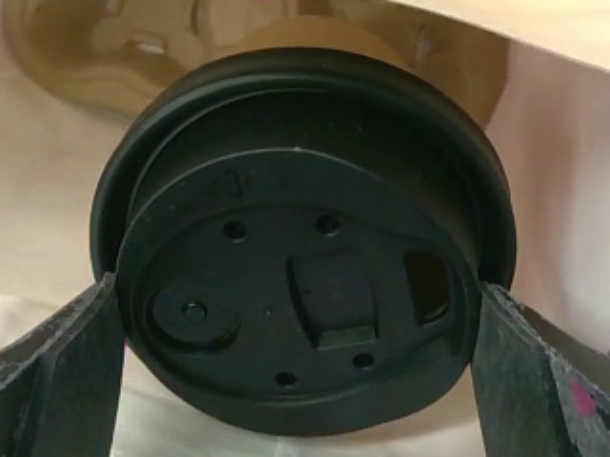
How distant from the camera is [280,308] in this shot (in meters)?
0.14

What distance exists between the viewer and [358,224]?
5.21 inches

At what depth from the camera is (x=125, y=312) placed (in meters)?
0.15

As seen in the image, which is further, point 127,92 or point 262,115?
point 127,92

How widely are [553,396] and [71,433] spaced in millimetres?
71

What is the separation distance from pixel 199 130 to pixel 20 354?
0.162ft

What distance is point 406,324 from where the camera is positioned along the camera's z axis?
142 mm

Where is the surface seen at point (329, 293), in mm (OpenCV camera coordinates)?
(5, 12, 142)

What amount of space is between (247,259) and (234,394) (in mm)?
34

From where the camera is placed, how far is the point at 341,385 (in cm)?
15.4

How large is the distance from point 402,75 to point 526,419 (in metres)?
0.06

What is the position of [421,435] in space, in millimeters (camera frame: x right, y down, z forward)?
(26, 46, 168)

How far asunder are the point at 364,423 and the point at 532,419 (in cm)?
5.2

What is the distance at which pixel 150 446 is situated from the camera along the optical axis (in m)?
0.16

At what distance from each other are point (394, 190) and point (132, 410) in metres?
0.08

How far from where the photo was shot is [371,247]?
135 millimetres

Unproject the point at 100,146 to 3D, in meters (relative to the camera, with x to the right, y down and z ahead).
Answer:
(-0.066, -0.027, 0.242)

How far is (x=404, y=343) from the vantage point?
145 mm

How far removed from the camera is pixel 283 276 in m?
0.14
